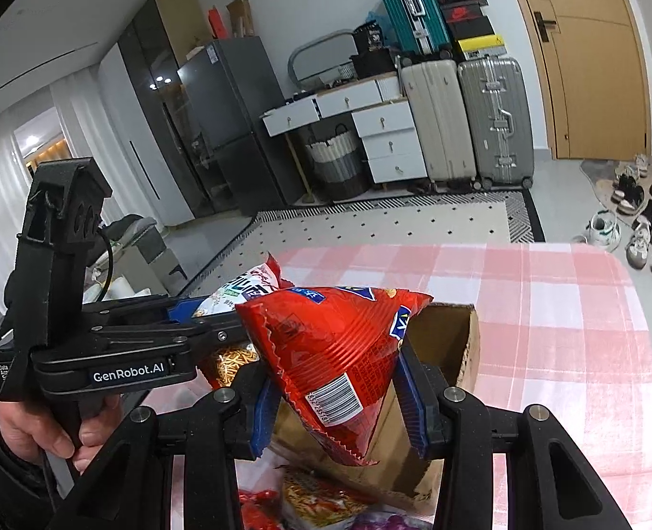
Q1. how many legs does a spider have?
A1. A spider has eight legs.

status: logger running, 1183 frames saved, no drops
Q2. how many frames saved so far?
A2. 1183 frames

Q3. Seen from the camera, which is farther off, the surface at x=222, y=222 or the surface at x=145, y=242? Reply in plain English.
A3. It's the surface at x=222, y=222.

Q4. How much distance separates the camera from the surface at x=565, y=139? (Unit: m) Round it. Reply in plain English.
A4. The surface at x=565, y=139 sits about 1.5 m away.

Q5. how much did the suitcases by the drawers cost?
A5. Can't tell from the photo.

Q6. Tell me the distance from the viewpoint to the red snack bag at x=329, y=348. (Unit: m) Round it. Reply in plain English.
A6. It's 0.1 m away.

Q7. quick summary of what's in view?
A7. A hand-held gripper is holding a snack packet above an open cardboard box on a checked tablecloth, with suitcases, drawers and a fridge in the room behind.

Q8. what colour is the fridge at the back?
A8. The fridge is dark grey.

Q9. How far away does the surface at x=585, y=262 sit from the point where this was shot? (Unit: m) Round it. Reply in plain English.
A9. That's 0.3 m.

